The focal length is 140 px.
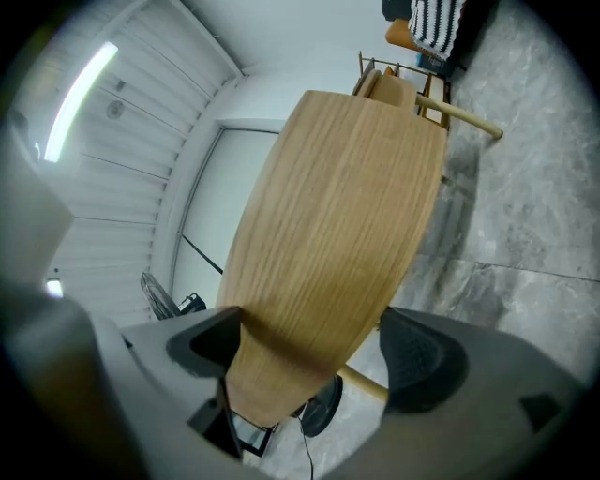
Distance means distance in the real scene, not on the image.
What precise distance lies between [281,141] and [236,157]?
2000mm

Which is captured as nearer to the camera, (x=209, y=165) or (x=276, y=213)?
(x=276, y=213)

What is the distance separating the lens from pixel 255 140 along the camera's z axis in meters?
1.519

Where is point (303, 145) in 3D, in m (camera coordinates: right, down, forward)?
(0.000, -0.055, 0.075)

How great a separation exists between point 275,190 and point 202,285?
222.5 centimetres

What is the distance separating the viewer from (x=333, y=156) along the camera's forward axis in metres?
0.070

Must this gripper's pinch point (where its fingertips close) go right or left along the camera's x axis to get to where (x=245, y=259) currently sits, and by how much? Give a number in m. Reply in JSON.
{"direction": "left", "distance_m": 0.030}

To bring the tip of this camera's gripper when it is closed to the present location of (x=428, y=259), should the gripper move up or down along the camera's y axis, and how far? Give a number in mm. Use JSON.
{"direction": "down", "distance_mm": 36}

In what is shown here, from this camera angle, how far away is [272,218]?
79 mm

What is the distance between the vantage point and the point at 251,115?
131.4cm

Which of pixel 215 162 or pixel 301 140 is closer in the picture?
pixel 301 140

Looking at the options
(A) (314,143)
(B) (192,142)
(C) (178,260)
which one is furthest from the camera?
(C) (178,260)

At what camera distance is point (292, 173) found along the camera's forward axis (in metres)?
0.076

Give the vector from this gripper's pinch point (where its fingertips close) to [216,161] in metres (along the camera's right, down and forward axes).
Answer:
(-1.257, -1.169, 1.595)

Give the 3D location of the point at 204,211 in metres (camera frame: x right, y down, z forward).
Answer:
(-1.362, -0.383, 1.701)

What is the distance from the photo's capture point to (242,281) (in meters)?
0.084

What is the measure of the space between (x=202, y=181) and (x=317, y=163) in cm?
240.6

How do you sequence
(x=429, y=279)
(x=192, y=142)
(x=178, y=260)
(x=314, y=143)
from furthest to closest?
1. (x=178, y=260)
2. (x=192, y=142)
3. (x=429, y=279)
4. (x=314, y=143)

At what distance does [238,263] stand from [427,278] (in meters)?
0.699

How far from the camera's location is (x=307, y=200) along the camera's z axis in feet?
0.244

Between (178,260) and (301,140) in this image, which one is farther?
(178,260)

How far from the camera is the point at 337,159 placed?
70mm

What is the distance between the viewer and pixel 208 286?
64.69 inches

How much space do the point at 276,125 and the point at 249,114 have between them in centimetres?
41.2

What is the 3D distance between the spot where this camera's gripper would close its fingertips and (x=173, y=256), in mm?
2846

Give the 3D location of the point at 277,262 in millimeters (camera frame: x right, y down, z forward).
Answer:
(-15, 13, 79)

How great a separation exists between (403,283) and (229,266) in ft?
2.548
